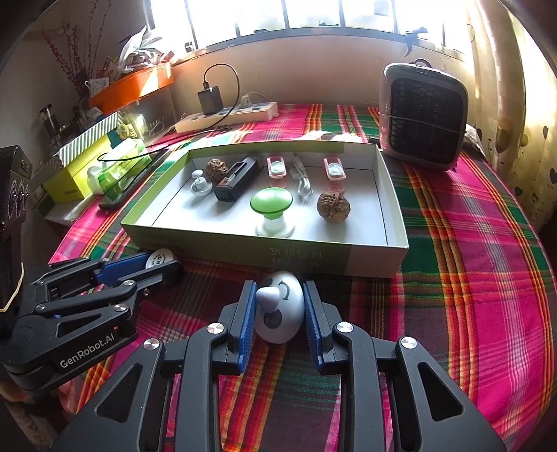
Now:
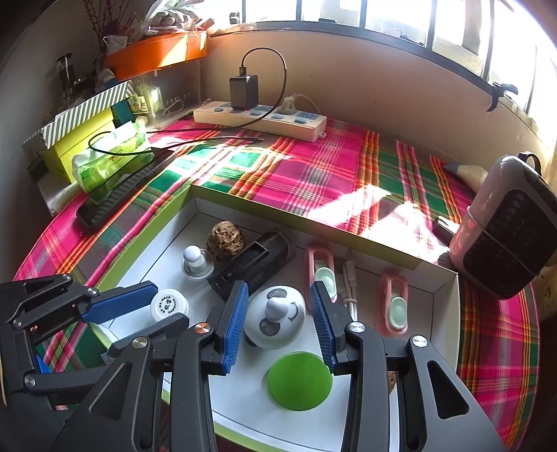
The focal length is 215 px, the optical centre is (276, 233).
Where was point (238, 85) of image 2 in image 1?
[205, 95]
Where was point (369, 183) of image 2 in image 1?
[313, 130]
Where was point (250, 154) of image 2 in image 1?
[225, 137]
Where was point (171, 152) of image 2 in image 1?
[167, 149]
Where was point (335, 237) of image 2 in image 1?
[283, 148]
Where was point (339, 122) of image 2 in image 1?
[289, 105]
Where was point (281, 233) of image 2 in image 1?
[251, 155]
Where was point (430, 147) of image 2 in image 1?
[368, 102]
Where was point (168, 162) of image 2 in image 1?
[166, 156]
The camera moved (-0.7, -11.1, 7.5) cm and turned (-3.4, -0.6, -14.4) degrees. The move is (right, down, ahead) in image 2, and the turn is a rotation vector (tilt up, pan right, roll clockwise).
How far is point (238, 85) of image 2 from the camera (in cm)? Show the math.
Match in image 1: (205, 95)
Lens distortion: too large to triangulate
Estimated depth ~ 30.4 cm
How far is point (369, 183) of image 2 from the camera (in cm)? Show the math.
Match in image 1: (313, 130)
Lens distortion: too large to triangulate
Estimated depth ~ 24.9 cm
